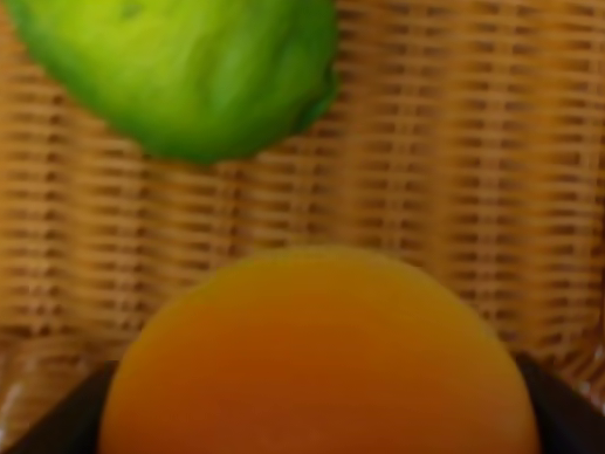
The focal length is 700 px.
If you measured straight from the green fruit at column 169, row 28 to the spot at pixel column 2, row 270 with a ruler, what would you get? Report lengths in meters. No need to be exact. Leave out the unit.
0.10

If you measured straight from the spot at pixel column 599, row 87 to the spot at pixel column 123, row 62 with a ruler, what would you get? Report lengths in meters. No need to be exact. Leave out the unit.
0.14

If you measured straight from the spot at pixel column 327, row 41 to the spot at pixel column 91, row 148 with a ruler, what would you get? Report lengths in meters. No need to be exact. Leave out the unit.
0.08

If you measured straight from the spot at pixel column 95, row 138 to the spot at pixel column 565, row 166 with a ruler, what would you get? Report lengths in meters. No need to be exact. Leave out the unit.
0.13

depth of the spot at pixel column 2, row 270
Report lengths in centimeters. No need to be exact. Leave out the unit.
20

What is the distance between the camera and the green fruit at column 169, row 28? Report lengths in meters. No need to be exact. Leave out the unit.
0.13

